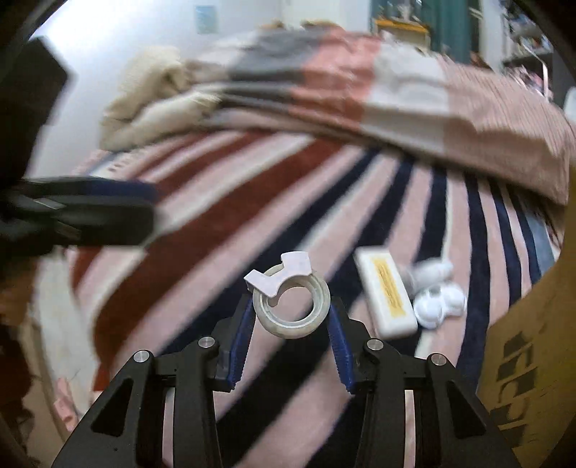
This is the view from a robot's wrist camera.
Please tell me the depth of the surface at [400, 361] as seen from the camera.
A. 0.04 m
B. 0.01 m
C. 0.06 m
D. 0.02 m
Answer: C
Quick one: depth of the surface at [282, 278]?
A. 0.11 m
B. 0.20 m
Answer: A
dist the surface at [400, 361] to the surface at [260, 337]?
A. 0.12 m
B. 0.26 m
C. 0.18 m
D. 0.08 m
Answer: A
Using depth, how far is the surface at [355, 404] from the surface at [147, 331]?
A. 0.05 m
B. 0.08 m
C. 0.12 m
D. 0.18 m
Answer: D
